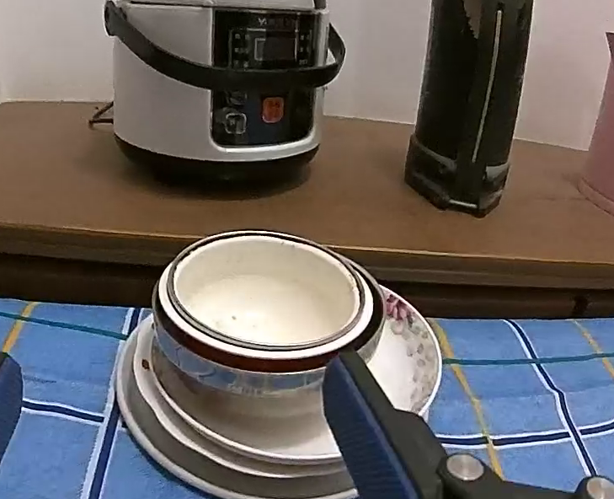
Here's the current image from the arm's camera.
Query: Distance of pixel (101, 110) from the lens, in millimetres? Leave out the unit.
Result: 643
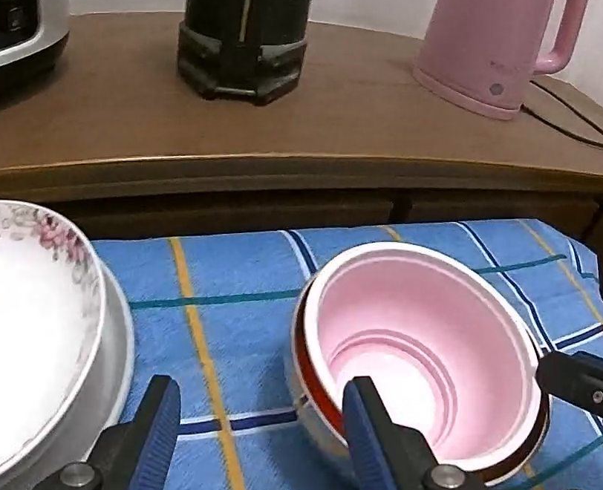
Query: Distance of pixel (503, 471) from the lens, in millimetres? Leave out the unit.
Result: 148
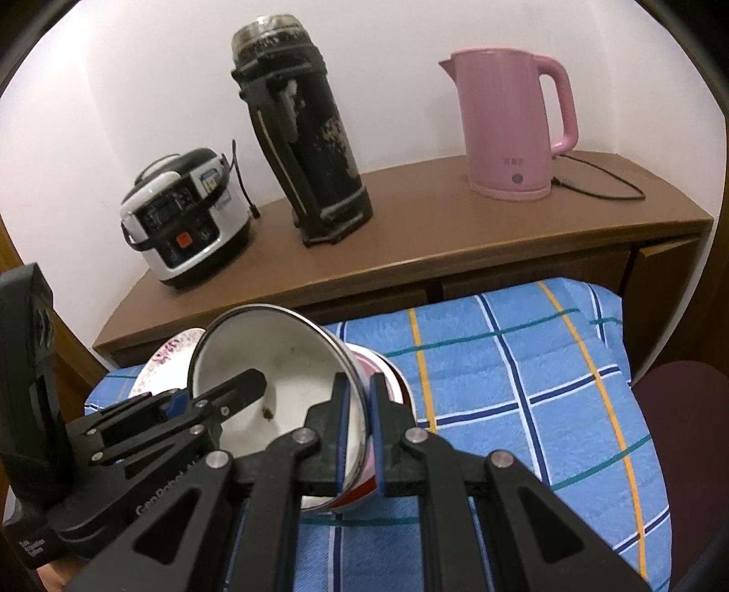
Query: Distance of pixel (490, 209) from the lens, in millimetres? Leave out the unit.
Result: 335
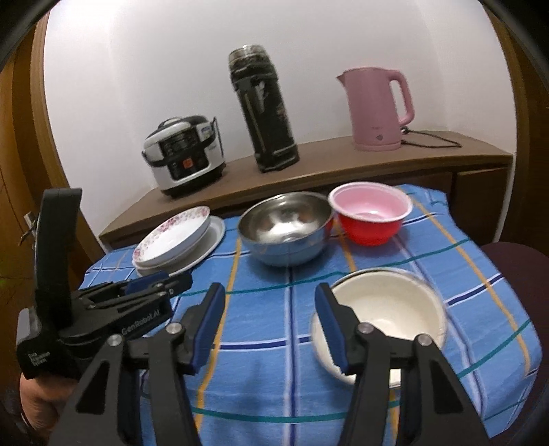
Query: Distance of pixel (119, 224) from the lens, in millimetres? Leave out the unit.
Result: 542
